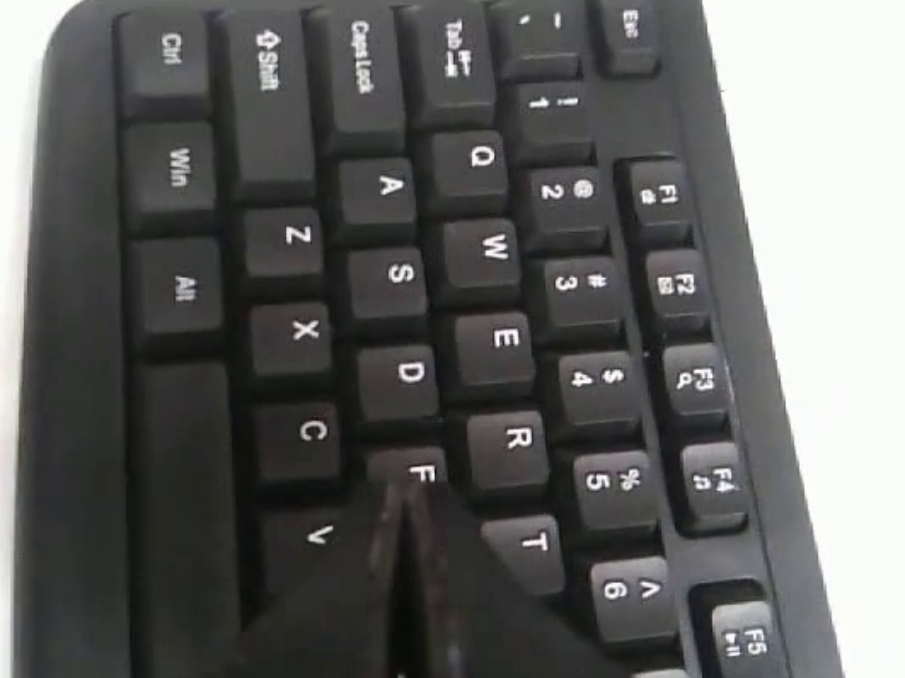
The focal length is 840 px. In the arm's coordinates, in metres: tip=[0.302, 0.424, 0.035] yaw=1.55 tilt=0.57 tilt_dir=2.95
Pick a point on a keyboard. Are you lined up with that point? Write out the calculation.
Keyboard: pixel (362, 234)
Spot straight below the gripper: (380, 576)
Offset right in the image ≈ -0.004 m
Offset up in the image ≈ 0.064 m
Image right, in the arm's axes = (cos(yaw), sin(yaw)) = (cos(1.55), sin(1.55)) = (0.021, 1.000)
Image up, in the arm's axes = (-sin(yaw), cos(yaw)) = (-1.000, 0.021)
Move = offset right × image right + offset up × image up = -0.004 × (0.021, 1.000) + 0.064 × (-1.000, 0.021) = (-0.064, -0.003) m
New position = tip + move = (0.302, 0.424) + (-0.064, -0.003) = (0.238, 0.421) m
Distance to move = √((-0.064)² + (-0.003)²) = 0.064 m
Lined up (within 0.02 m)? 0.064 ≥ 0.02, so no
